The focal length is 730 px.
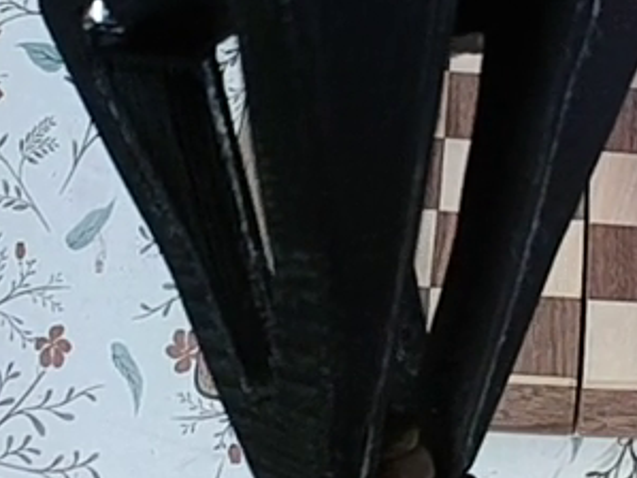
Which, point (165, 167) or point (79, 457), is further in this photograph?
point (79, 457)

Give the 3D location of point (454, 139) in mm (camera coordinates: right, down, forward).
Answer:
(55, -39, 286)

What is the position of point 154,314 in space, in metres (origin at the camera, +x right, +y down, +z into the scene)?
(-0.071, 0.033, 0.309)

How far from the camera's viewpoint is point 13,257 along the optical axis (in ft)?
1.06

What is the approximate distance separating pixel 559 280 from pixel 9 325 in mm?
239

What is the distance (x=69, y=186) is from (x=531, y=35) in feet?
0.95

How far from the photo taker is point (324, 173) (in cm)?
6.0

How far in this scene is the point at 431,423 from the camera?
3.68 inches

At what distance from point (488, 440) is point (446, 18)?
247mm

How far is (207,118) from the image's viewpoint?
0.10 metres

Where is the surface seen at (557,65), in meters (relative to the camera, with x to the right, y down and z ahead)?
(0.027, -0.019, 0.076)

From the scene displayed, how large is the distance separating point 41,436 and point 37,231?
0.309 ft

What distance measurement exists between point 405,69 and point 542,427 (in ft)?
0.73

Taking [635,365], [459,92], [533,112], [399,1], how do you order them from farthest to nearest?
[459,92] > [635,365] > [533,112] > [399,1]

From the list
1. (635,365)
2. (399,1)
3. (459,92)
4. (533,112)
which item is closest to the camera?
(399,1)

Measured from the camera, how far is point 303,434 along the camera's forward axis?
76 millimetres

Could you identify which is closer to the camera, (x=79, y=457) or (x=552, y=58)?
(x=552, y=58)

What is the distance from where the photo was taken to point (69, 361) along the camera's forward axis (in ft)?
1.01

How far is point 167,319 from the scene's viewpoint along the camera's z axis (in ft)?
1.01

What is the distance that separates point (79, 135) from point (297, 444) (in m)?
0.29

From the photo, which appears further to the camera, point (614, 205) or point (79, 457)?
point (79, 457)

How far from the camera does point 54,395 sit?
305mm

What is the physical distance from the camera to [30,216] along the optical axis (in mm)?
328
